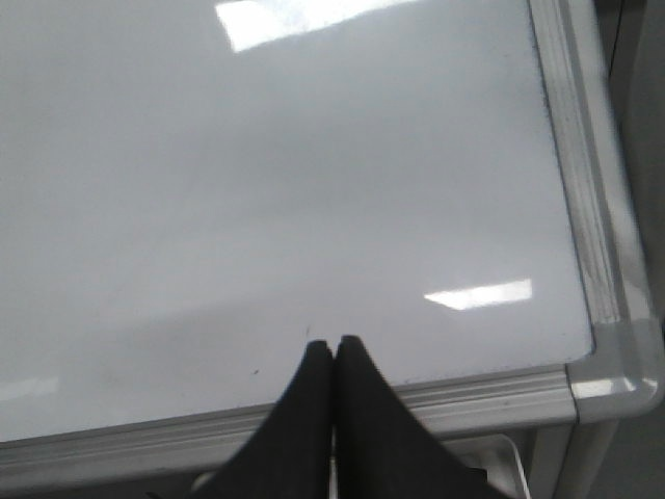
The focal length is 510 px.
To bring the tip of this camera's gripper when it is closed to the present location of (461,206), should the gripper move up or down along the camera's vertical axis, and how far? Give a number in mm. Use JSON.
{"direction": "up", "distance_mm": 43}

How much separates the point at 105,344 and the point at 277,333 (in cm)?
6.6

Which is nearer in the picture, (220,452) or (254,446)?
(254,446)

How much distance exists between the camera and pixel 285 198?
185mm

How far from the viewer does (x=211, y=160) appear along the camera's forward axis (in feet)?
0.619

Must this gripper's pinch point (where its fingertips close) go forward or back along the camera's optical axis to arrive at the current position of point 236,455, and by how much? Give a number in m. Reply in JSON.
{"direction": "back", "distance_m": 0.046}

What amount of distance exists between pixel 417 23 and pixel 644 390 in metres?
0.143

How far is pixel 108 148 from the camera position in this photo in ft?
0.633

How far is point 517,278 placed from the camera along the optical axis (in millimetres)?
173

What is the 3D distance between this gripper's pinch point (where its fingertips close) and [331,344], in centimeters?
6.2

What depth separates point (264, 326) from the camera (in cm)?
18.3

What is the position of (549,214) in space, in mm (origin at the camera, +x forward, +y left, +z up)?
(173, -72, 8)

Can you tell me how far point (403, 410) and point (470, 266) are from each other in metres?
0.100

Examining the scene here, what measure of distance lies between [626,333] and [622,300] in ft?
0.034

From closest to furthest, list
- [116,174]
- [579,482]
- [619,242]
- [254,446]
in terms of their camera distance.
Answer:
[254,446] < [619,242] < [116,174] < [579,482]

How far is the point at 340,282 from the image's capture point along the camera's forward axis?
0.181 metres

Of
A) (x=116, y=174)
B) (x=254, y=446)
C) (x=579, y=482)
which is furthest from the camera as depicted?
(x=579, y=482)

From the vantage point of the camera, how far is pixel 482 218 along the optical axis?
176 mm

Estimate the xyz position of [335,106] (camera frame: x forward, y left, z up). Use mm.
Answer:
(184, 0, 48)

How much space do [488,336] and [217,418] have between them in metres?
0.099

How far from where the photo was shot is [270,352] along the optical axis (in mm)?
182

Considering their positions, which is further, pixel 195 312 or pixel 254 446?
pixel 195 312

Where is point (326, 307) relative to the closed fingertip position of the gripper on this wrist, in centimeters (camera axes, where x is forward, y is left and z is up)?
(6.3, 0.4, 0.8)

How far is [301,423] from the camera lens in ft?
0.260

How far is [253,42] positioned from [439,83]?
6.9 cm

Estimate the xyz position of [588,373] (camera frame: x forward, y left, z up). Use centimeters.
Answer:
(16.6, -8.2, -4.4)

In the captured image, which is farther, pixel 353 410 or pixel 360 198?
pixel 360 198
